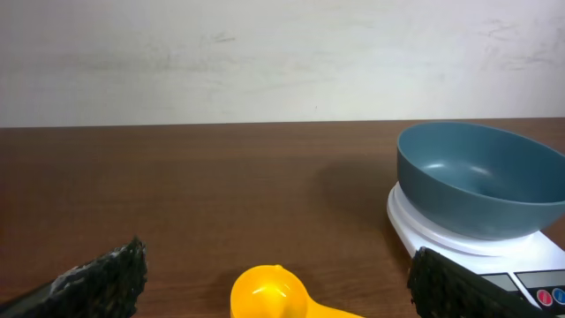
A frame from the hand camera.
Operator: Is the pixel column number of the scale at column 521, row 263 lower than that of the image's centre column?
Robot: no
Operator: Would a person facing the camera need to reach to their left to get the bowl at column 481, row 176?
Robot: yes
